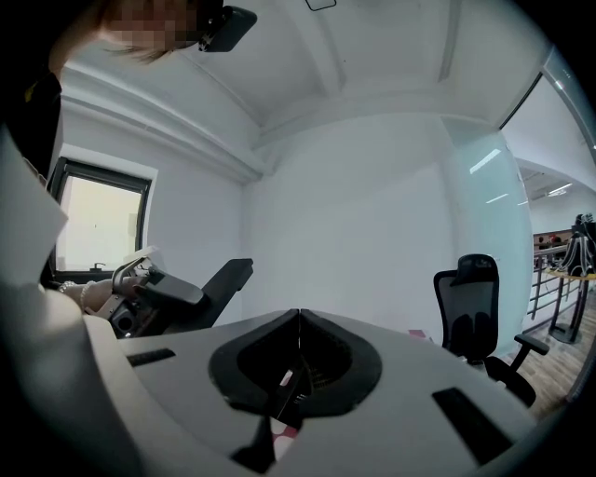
The surface at column 314, row 266 has a depth from the camera of 1.3 m.
Relative to the camera, the surface at column 316, row 296 sits at a depth of 1.3 m.
The camera's distance to the surface at column 272, row 287 comes out to 1.5 m.
